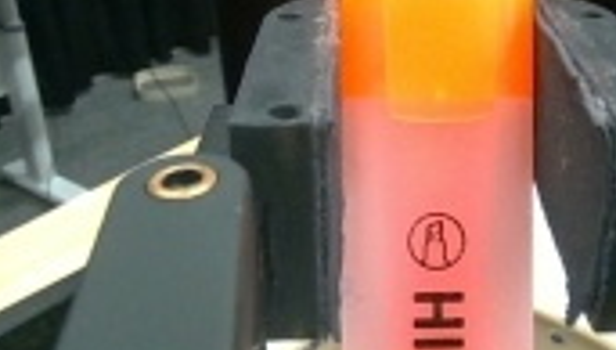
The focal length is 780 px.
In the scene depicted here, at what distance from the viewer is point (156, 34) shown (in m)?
2.397

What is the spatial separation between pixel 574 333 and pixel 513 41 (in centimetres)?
10.9

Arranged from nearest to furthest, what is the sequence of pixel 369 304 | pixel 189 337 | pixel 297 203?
1. pixel 189 337
2. pixel 297 203
3. pixel 369 304

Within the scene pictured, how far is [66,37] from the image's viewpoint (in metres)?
2.161

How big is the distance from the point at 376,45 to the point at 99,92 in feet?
7.645

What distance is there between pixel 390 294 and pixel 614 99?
0.038m

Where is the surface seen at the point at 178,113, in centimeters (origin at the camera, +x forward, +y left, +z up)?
(218.4, 34.8, 17.1)

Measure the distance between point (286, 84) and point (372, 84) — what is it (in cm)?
1.6

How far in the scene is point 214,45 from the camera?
2.586 metres

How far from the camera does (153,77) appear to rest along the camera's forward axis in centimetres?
239.1

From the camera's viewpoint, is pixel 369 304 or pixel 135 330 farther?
pixel 369 304

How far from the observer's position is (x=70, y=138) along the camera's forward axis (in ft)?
6.829

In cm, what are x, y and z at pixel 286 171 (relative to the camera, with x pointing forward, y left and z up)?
(7.7, 0.2, 0.0)

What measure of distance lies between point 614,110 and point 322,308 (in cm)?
3.6

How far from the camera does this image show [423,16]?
0.305ft

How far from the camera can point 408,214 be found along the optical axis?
9.7 cm

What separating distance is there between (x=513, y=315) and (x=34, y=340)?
5.8 centimetres

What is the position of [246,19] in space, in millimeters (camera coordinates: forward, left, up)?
(1474, 112, 292)

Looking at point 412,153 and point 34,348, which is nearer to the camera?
point 34,348

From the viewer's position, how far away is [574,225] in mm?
86

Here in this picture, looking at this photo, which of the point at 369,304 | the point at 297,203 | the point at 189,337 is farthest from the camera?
the point at 369,304

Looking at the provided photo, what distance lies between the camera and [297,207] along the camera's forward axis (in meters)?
0.078
